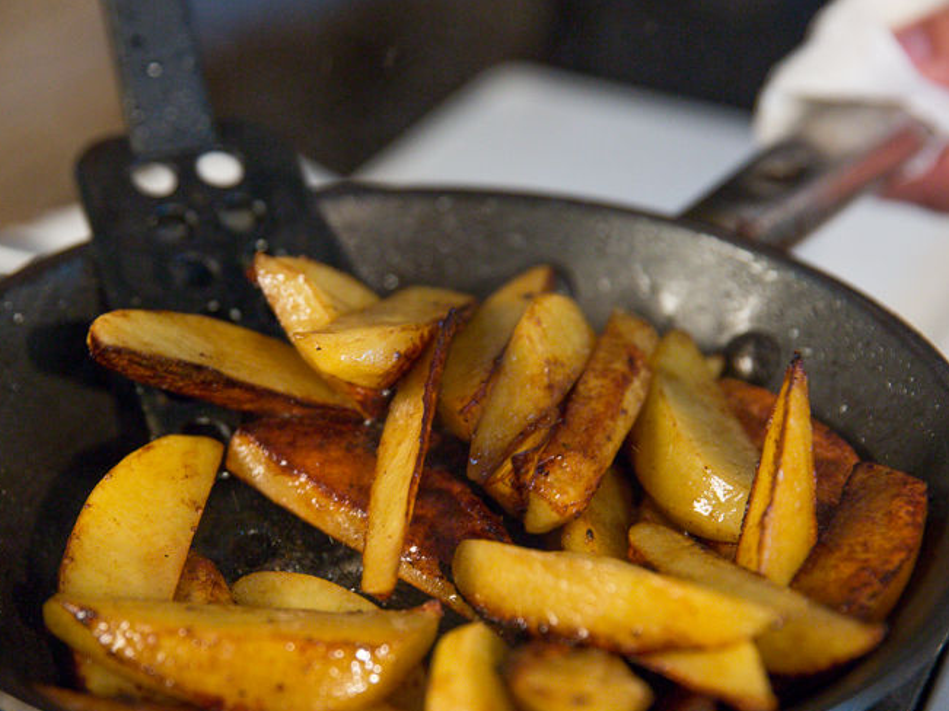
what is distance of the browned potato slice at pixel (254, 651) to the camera 30.5 centimeters.
